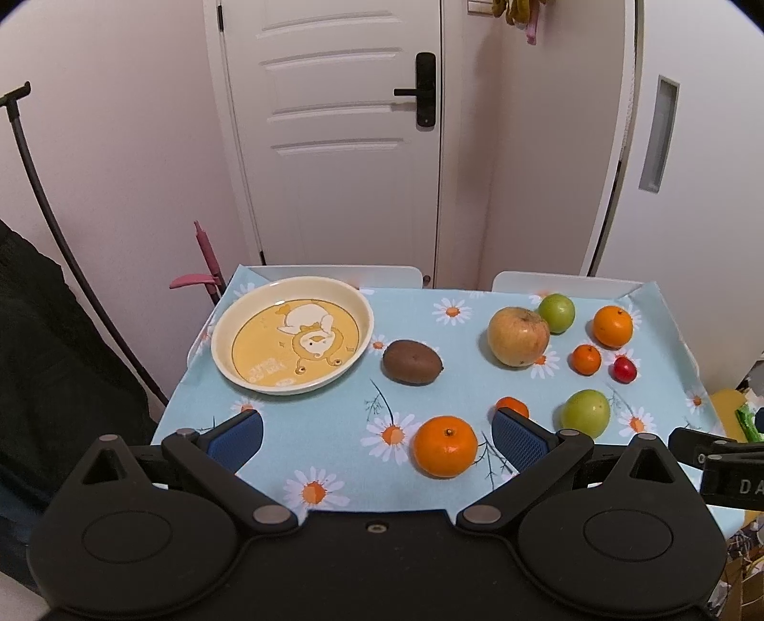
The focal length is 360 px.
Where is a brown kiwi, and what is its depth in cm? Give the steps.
Position in the image: (412, 361)
Endpoints: (382, 354), (441, 372)
Span in the image = √((441 − 382)² + (372 − 354)²) = 62 px
Actual span ≈ 6.6 cm
Distance from the camera = focal length × actual span / span in the image = 360 × 6.6 / 62 = 38.3 cm
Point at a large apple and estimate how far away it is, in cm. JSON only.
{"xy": [517, 335], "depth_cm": 36.1}
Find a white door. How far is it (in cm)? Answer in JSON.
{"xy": [334, 133], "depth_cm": 112.4}
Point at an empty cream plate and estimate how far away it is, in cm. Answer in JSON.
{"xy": [224, 362], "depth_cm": 38.4}
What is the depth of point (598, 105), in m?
0.392
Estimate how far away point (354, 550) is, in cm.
5.2
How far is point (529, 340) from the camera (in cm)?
35.8
